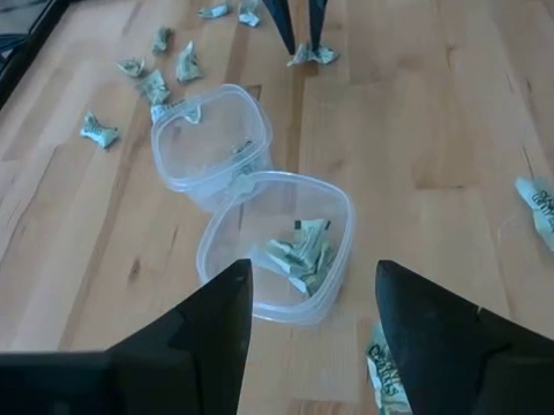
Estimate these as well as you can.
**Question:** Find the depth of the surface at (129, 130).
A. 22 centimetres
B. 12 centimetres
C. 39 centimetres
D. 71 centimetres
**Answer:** C. 39 centimetres

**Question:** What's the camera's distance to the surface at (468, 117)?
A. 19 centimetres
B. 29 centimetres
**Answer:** B. 29 centimetres

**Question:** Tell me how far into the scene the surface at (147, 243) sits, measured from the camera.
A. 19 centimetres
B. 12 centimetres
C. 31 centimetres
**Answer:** C. 31 centimetres

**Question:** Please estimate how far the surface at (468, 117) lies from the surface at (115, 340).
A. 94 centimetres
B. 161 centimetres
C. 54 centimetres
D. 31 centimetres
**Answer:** D. 31 centimetres

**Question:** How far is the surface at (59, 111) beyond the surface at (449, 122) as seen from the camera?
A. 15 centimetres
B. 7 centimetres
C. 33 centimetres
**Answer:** A. 15 centimetres

